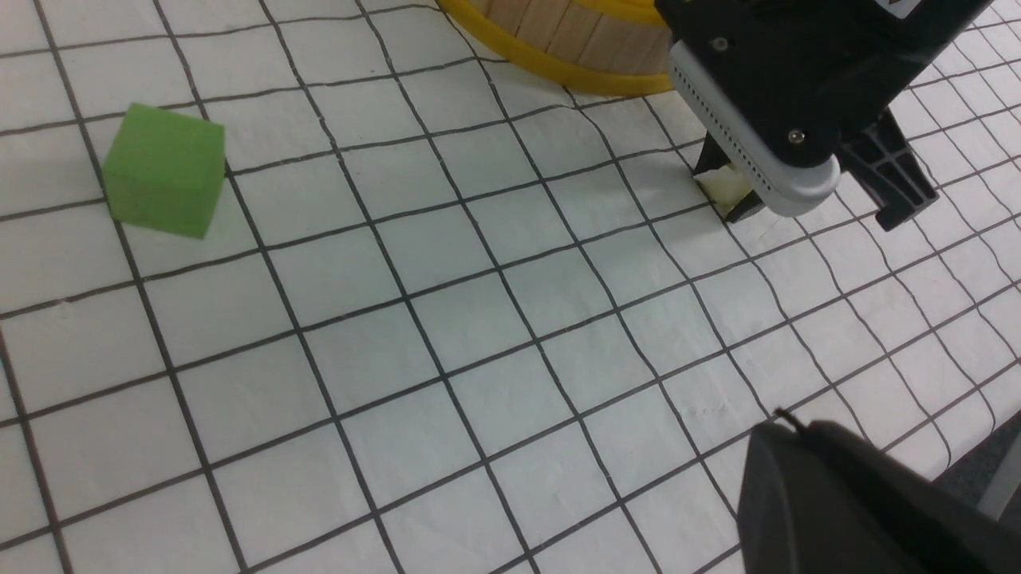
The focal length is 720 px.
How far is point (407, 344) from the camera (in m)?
0.310
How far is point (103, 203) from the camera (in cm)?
29.2
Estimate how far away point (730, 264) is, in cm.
40.4
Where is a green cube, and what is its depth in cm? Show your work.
Position in the image: (164, 160)
Edge pixels: (149, 227), (177, 114)
Apparent size = √((177 − 149)² + (227 − 114)²) = 116 px
Actual size ≈ 4.7 cm
Depth = focal length × actual size / apparent size = 720 × 4.7 / 116 = 29.2 cm
